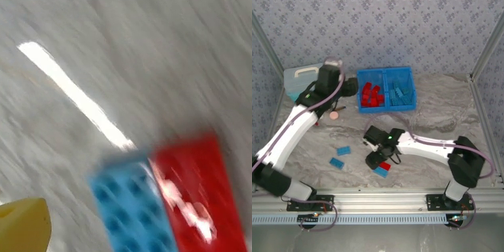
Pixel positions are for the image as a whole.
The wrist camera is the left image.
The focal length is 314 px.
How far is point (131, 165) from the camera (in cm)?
14.6
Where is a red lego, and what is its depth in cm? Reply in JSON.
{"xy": [202, 206], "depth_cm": 14.2}
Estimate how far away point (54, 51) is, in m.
0.156
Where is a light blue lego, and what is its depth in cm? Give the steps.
Location: (138, 222)
Edge pixels: (108, 235), (166, 215)
Size in pixels = √((166 - 108)² + (235 - 215)²) = 61 px
Actual size ≈ 3.0 cm
Depth = focal length · actual size / size in pixels = 314 · 3.0 / 61 = 15.4 cm
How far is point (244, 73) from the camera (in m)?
0.149
